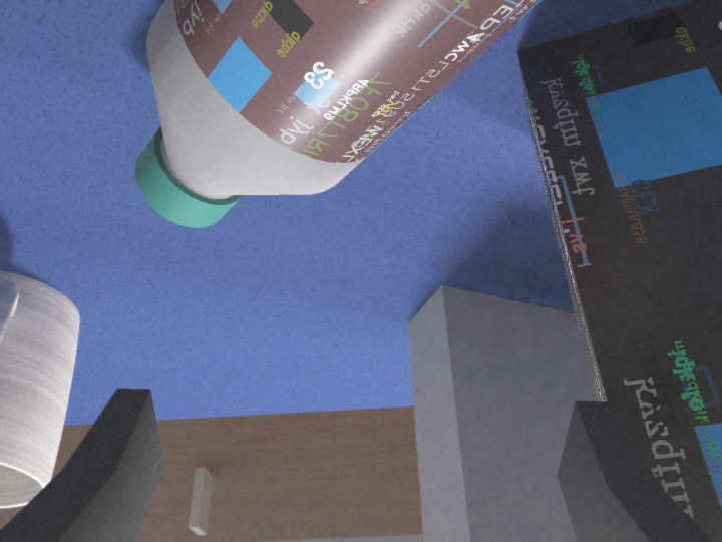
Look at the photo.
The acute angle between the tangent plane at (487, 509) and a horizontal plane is 90°.
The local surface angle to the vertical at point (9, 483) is 1°.
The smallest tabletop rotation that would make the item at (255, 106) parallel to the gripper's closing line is 51°.
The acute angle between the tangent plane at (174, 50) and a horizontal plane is 61°.
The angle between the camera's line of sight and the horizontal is 35°.
